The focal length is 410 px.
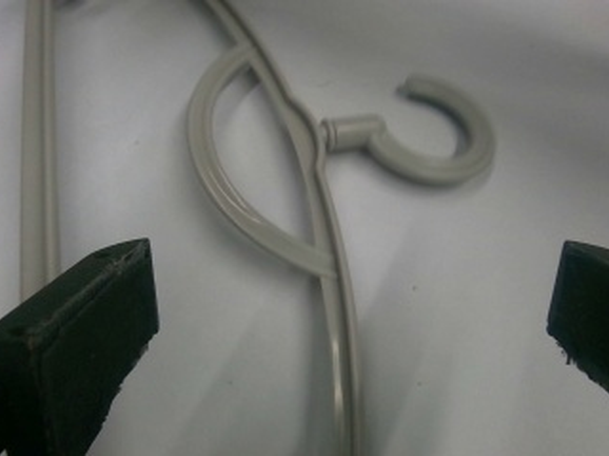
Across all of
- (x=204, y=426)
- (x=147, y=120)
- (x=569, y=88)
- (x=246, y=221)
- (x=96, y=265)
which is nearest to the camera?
(x=96, y=265)

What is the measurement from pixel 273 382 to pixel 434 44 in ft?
0.667

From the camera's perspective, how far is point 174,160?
0.172 m

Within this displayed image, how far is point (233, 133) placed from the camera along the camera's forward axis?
18.1 centimetres

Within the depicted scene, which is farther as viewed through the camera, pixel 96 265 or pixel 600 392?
pixel 600 392

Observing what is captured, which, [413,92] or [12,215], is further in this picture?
[413,92]

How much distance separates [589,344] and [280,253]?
0.090 metres

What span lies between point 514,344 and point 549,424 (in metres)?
0.027

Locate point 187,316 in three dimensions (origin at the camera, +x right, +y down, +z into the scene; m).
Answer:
(-0.039, 0.030, 0.139)

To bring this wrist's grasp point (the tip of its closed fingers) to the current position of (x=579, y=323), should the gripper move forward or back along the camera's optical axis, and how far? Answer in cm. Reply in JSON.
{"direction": "back", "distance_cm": 3.2}

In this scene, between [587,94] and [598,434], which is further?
[587,94]

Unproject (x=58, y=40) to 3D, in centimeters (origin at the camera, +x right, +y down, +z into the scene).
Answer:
(-11.9, -9.1, 20.2)

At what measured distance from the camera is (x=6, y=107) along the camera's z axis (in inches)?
6.99

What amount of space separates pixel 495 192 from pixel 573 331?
0.109m

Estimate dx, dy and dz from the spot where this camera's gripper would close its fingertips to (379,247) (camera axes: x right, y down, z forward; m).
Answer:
(0.016, 0.000, 0.046)

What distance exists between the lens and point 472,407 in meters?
0.132

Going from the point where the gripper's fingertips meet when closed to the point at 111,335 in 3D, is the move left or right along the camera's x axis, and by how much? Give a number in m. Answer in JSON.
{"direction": "left", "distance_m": 0.047}

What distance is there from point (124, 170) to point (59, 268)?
0.046 m

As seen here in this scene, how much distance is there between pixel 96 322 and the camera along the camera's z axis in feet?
0.226

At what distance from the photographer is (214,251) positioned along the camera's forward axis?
152 mm

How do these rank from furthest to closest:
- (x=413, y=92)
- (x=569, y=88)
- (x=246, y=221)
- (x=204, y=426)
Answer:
(x=569, y=88)
(x=413, y=92)
(x=246, y=221)
(x=204, y=426)

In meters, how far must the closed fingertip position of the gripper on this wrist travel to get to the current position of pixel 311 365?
0.044

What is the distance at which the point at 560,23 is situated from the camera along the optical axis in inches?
10.17

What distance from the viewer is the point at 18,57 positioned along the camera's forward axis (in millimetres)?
194

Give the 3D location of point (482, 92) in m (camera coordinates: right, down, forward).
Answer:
(0.094, -0.072, 0.215)

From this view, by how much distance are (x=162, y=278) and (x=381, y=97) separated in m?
0.134

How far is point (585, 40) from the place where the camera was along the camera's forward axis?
251 mm
